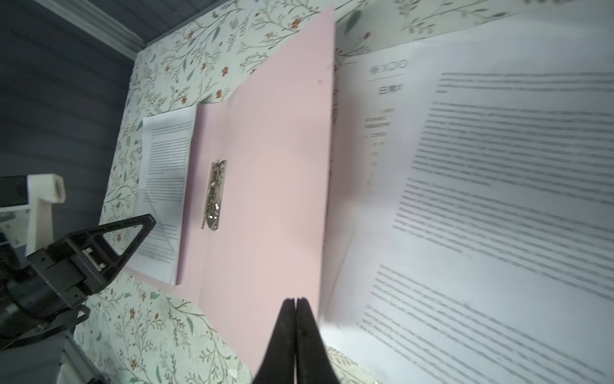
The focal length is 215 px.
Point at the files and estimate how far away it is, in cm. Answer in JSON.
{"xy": [166, 149], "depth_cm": 43.7}
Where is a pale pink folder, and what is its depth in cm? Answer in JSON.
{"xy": [272, 167], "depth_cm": 25.6}
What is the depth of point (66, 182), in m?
0.531
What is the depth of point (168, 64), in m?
0.498
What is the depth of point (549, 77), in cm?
16.7
